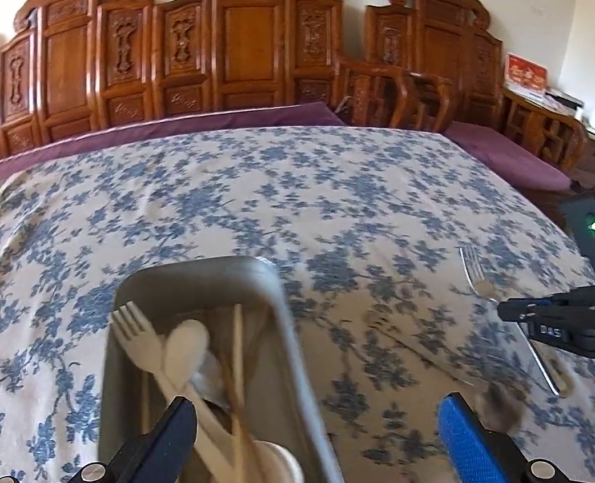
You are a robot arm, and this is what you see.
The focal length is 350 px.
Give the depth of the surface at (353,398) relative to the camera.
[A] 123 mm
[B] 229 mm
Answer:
[B]
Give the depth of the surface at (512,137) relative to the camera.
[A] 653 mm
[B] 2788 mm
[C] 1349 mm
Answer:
[C]
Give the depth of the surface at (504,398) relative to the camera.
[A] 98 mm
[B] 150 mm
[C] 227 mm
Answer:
[C]
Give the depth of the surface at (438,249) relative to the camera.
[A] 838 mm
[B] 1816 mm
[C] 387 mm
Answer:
[C]
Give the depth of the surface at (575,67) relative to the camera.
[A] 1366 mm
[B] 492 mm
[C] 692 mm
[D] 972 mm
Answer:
[A]
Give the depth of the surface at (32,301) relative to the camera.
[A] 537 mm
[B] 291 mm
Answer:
[B]
